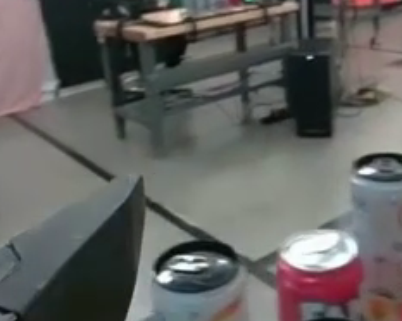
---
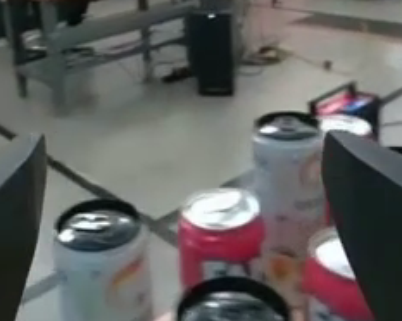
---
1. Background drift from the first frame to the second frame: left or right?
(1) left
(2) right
1
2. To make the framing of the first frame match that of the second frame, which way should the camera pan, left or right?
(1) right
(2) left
1
